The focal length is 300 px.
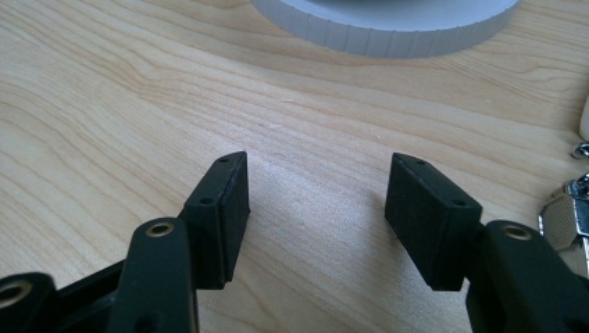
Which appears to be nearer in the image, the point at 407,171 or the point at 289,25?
the point at 407,171

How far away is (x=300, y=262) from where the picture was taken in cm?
9.9

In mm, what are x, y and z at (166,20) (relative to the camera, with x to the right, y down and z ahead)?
(-69, -79, 162)

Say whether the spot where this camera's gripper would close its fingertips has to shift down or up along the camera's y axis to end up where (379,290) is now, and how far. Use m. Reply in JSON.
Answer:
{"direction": "down", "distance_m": 0.033}

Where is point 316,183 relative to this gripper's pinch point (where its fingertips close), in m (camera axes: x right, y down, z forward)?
(-0.001, 0.000, 0.001)

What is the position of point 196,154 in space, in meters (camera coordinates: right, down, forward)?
(-0.039, -0.005, 0.120)

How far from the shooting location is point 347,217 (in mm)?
107

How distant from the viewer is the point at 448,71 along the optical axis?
0.471 feet

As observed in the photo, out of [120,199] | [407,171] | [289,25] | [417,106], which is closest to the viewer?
[407,171]

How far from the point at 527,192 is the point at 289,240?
0.09 m

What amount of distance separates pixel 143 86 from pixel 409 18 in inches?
5.00

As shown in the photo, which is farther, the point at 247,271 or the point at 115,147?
the point at 115,147

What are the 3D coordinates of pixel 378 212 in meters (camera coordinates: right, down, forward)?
(0.030, 0.017, 0.108)

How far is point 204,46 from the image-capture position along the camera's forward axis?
15.1cm

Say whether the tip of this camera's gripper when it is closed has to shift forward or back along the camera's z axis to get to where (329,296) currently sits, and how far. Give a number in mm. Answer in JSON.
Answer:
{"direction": "back", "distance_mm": 18}

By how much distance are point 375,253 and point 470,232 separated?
3.8cm

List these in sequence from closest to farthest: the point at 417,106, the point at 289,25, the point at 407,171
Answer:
1. the point at 407,171
2. the point at 417,106
3. the point at 289,25

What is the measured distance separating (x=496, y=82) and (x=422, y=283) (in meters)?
0.10

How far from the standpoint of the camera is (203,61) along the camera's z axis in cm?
14.6

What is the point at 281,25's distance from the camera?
0.517 feet

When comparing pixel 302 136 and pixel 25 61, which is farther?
pixel 25 61

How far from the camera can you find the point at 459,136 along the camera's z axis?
12.5cm

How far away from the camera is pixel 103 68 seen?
0.472 ft

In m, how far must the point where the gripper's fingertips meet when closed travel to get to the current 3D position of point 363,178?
0.02

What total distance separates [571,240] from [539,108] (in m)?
0.07

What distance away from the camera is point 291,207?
109 mm

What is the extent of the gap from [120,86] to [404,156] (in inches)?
5.00
